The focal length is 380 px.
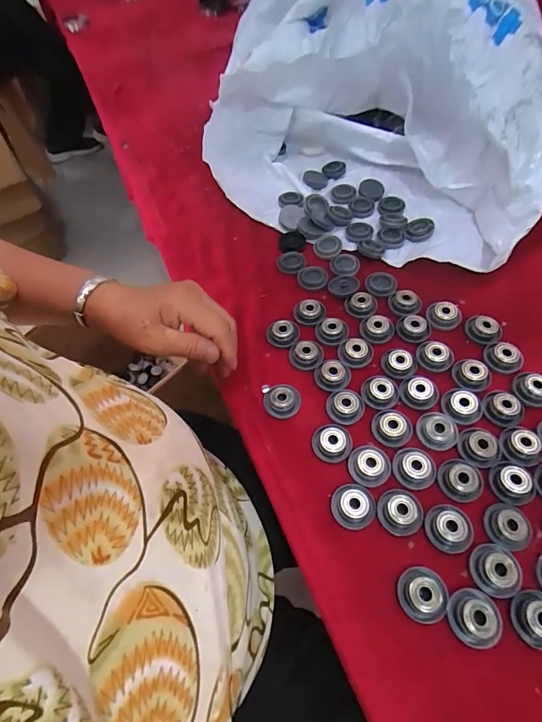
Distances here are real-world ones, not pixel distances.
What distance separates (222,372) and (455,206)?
37.3 cm

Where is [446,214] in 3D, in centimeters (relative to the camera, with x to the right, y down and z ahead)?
(21.5, -17.9, 47.0)

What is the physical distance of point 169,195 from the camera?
0.54 meters

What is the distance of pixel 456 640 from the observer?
9.66 inches

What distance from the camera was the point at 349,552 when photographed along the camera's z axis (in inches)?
11.09

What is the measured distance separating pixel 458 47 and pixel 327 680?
0.65 meters

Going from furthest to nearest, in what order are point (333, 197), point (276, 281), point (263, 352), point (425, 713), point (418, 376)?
point (333, 197), point (276, 281), point (263, 352), point (418, 376), point (425, 713)

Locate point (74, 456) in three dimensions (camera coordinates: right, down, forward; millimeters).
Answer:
(-107, 52, 209)

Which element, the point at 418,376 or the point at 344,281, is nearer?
the point at 418,376

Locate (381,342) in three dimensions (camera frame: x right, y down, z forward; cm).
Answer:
(11.0, -1.8, 37.8)

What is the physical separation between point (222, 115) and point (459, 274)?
1.427 ft

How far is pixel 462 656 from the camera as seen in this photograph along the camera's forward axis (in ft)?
0.79

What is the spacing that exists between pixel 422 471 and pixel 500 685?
137mm

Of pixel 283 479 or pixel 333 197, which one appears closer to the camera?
pixel 283 479

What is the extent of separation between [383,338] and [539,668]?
268 mm

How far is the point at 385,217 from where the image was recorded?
1.565 feet

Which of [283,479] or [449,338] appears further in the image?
[449,338]

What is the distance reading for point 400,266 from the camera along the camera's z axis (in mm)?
439

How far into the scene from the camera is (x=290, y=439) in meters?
0.33

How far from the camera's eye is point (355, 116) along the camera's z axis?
575mm

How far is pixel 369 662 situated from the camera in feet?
0.83

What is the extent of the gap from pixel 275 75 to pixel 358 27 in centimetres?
12.2

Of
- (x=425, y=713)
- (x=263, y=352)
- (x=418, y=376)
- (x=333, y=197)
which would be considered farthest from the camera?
(x=333, y=197)
